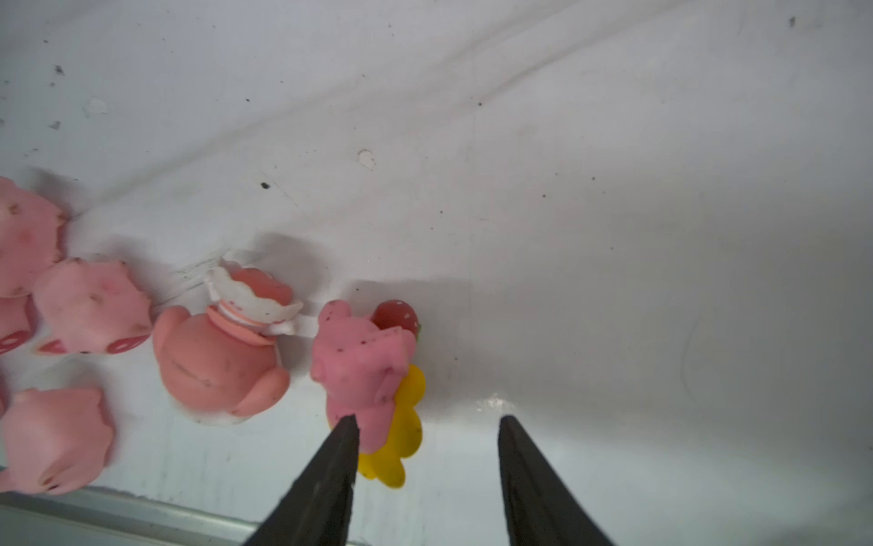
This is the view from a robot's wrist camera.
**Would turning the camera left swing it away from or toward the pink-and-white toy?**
toward

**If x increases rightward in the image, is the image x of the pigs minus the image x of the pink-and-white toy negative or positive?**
negative

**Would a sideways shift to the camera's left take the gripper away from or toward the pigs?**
toward

